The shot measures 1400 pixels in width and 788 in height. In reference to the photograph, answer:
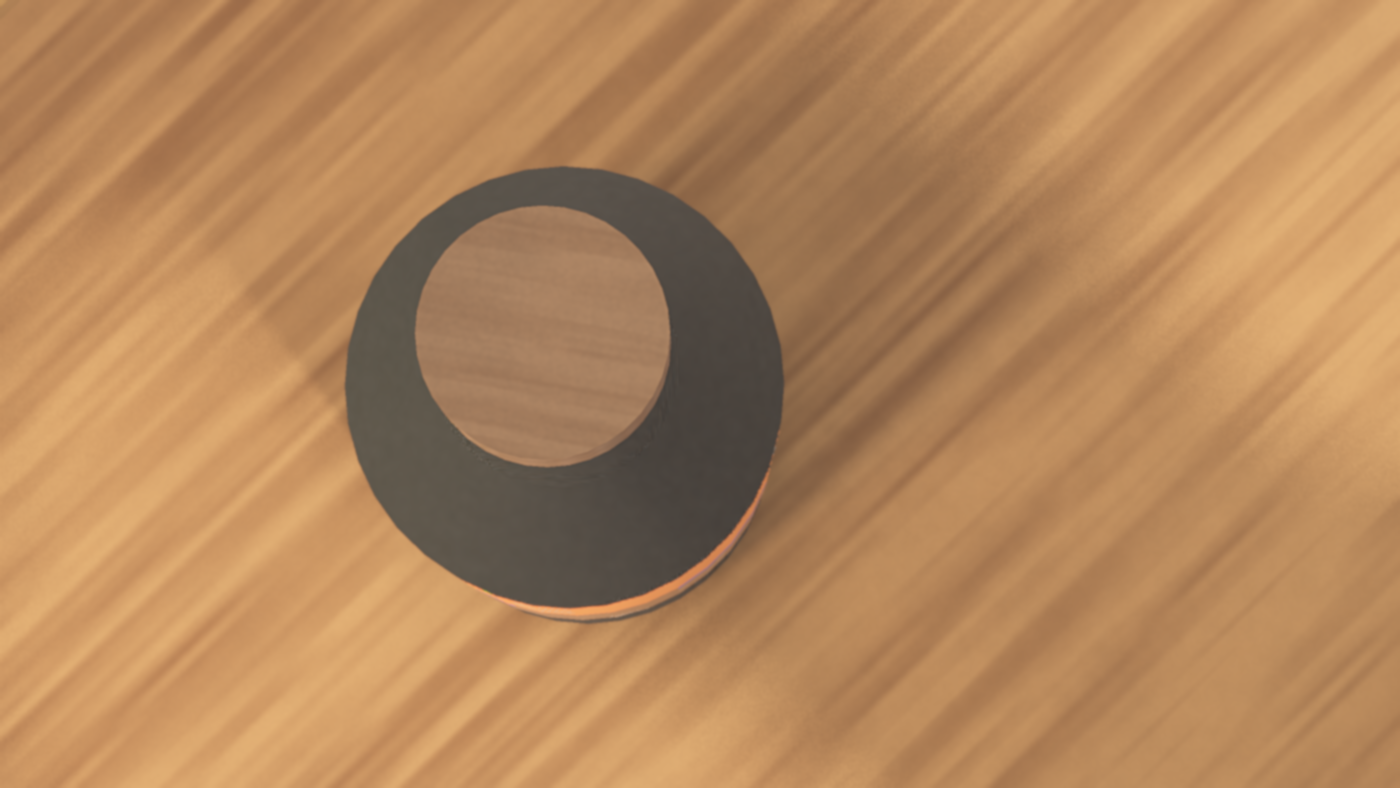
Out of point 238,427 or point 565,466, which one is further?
point 238,427

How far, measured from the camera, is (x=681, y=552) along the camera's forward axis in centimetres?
67.6

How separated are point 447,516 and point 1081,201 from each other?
191 mm

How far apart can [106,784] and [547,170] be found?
181mm

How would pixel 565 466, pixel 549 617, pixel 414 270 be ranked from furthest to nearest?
pixel 549 617
pixel 414 270
pixel 565 466

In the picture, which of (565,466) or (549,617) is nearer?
(565,466)

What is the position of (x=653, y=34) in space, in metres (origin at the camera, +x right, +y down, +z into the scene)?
(-0.008, -0.059, 0.825)

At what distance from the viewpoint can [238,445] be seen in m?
0.82

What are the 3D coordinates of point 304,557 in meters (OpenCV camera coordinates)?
(-0.065, 0.027, 0.820)

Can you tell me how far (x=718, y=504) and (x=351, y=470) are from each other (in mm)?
159

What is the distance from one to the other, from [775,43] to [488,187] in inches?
6.02

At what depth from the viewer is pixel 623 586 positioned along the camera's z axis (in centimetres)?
67.8

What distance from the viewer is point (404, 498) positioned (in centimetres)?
67.2

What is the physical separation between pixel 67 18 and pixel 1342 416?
219 millimetres

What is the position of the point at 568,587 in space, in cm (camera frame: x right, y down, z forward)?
(-1.8, 2.6, 67.5)

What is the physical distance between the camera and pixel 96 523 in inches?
32.28

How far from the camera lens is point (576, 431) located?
0.59m

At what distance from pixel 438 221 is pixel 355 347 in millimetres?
21

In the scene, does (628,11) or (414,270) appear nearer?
(414,270)

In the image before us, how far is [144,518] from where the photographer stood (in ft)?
2.69

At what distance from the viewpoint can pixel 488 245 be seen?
1.938 feet

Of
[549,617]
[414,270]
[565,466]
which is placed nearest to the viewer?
[565,466]

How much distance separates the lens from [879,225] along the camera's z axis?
823 mm
